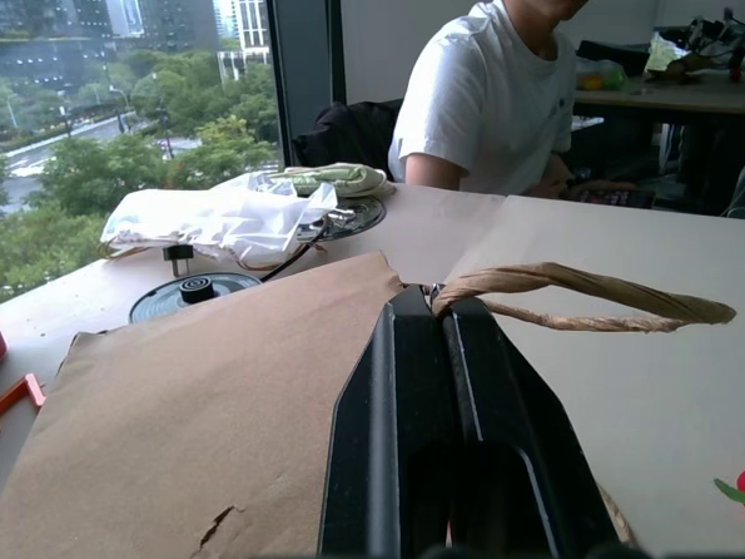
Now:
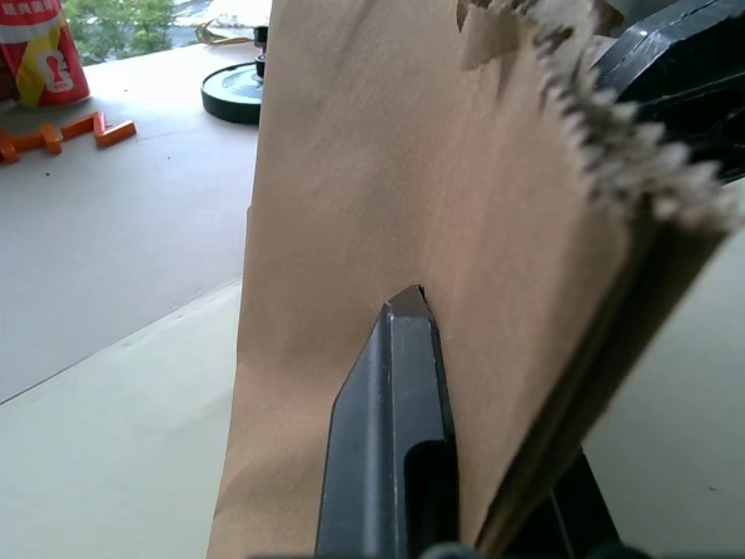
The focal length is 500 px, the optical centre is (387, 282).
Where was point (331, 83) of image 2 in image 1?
hidden
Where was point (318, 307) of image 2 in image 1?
out of view
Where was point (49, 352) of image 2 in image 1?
out of view
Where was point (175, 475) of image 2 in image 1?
out of view
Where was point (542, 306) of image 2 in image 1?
out of view
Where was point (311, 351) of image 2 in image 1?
out of view
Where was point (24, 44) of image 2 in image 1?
out of view
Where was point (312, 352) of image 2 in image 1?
out of view
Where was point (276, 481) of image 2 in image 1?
out of view
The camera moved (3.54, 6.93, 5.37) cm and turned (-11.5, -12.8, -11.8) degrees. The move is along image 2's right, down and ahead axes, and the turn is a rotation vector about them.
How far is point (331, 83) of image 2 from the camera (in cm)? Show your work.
Match in image 1: hidden, so can't triangulate
Depth: about 12.9 cm
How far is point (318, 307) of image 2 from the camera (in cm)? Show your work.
Match in image 1: out of view, so can't triangulate
Depth: about 12.9 cm
